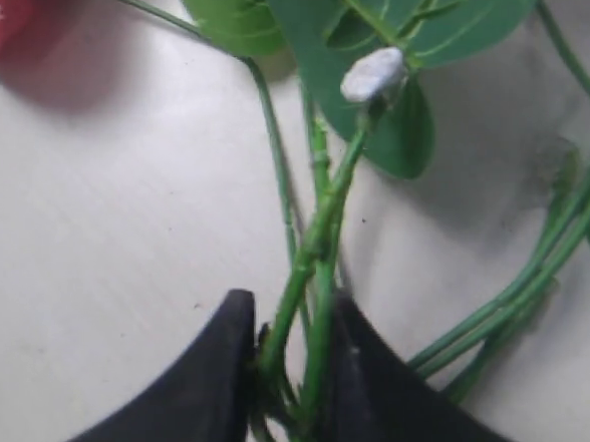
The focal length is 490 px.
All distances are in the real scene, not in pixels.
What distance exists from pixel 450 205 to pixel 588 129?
0.049 m

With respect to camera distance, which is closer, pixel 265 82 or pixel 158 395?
pixel 158 395

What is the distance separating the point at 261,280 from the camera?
17.4 cm

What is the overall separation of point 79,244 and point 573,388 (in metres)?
0.174

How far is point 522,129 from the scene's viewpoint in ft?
0.530

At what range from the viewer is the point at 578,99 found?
6.28 inches

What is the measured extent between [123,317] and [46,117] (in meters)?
0.085

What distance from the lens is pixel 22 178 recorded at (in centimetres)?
19.6

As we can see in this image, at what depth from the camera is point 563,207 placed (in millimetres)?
153

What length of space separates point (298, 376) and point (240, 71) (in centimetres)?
11.0

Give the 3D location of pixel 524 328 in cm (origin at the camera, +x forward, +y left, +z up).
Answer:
(15.7, -7.1, -3.3)

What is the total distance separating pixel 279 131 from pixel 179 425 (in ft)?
0.410

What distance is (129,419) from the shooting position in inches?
2.66

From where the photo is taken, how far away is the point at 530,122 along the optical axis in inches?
6.35

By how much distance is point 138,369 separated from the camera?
18.0cm

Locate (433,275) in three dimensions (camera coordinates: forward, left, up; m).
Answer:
(0.163, -0.045, -0.018)

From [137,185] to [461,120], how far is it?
0.389 feet

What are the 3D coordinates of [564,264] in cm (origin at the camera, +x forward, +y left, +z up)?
(15.6, -8.3, -1.3)

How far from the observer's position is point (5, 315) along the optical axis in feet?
0.630

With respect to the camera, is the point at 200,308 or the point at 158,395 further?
the point at 200,308
